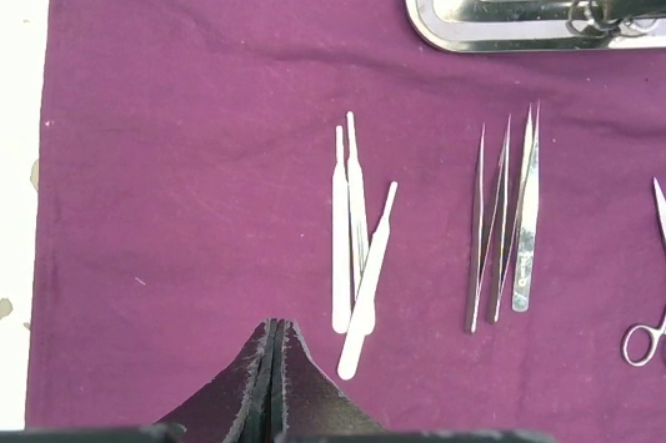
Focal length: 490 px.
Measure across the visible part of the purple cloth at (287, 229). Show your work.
Real size ≈ 39.9 cm
Opposite edges: (39, 217), (661, 248)
Size in the image = √((661 - 39)² + (248 - 217)²) = 623 px
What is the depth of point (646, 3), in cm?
28.1
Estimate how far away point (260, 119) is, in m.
0.288
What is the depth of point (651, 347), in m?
0.333
